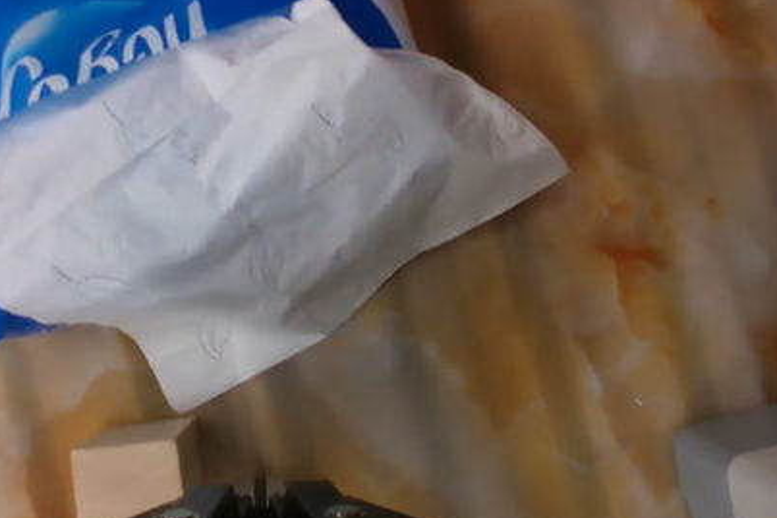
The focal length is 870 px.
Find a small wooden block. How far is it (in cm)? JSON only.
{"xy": [140, 462], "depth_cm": 23.9}
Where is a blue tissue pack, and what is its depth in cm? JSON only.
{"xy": [41, 26], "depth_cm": 22.2}
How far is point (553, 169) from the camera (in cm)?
24.2
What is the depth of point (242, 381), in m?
0.269
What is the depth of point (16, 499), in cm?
27.4
